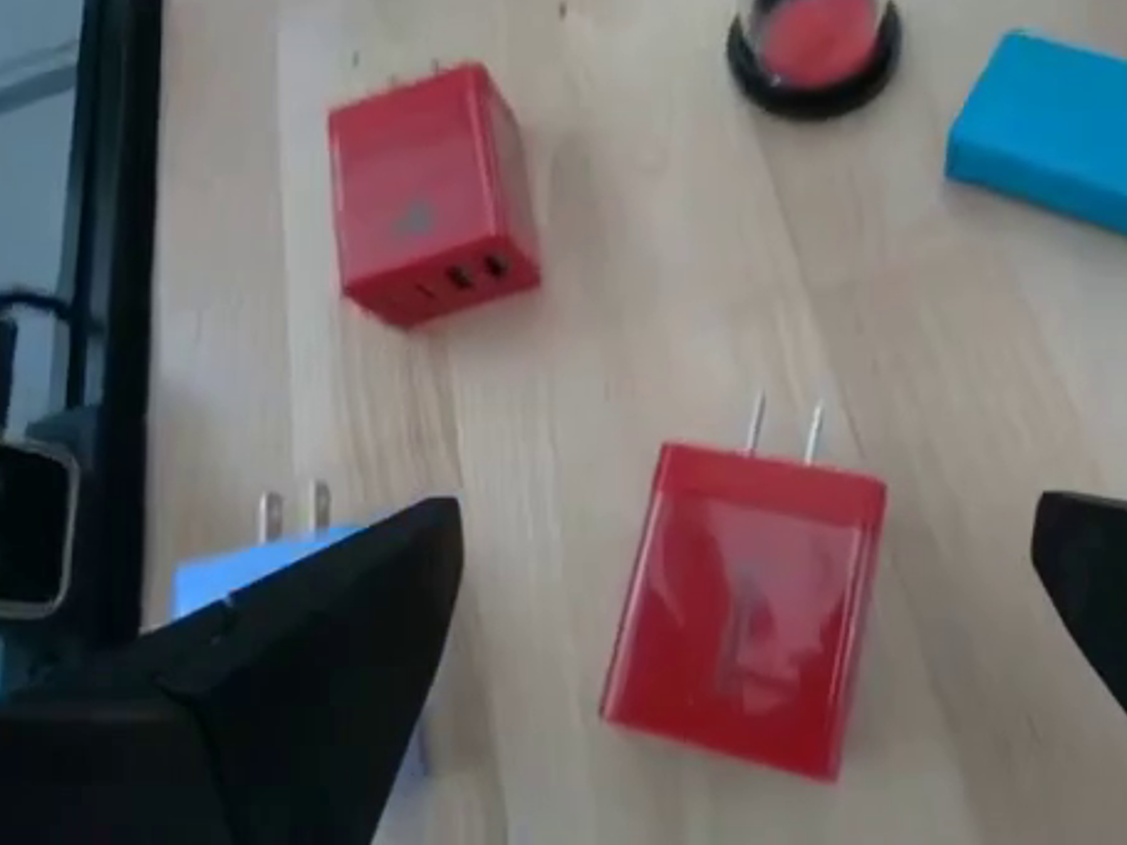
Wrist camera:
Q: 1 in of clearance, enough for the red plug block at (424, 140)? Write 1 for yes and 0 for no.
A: 0
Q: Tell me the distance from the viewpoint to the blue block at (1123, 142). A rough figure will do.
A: 7 in.
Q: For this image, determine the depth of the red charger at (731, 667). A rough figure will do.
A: 6 in.
